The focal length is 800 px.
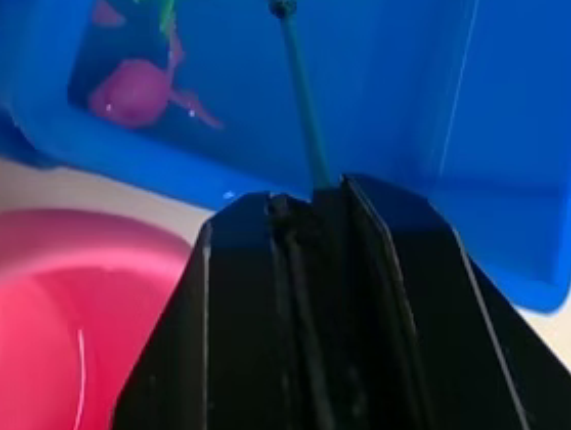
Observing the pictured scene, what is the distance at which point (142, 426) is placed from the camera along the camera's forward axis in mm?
61

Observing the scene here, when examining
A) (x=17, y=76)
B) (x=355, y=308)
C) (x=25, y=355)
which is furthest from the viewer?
(x=25, y=355)

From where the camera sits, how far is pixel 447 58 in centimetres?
29.6

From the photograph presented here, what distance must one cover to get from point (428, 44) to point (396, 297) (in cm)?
24.4

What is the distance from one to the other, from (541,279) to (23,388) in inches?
6.12

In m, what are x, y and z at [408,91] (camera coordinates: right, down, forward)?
(0.045, -0.046, 0.293)

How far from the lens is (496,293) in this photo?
0.07m

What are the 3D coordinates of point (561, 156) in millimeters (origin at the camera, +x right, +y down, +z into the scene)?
(88, -19, 256)

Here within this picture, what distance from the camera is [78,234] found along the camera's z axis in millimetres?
160

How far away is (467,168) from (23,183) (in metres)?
0.15

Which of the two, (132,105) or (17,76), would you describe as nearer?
(17,76)

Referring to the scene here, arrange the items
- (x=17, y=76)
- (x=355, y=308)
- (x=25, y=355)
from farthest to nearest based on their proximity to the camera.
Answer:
(x=25, y=355) → (x=17, y=76) → (x=355, y=308)

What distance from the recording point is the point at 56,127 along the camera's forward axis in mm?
140

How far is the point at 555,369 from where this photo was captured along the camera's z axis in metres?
0.07

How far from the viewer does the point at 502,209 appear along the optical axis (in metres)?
0.27

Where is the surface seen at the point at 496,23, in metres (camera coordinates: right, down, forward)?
(0.076, -0.069, 0.285)

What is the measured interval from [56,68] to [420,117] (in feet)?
0.59

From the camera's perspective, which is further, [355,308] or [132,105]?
[132,105]

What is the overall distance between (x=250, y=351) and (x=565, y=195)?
0.21m

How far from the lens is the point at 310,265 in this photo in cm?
7.3

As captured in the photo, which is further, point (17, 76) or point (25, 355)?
point (25, 355)

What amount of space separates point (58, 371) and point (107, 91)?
74 millimetres

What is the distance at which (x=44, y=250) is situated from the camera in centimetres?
15.3
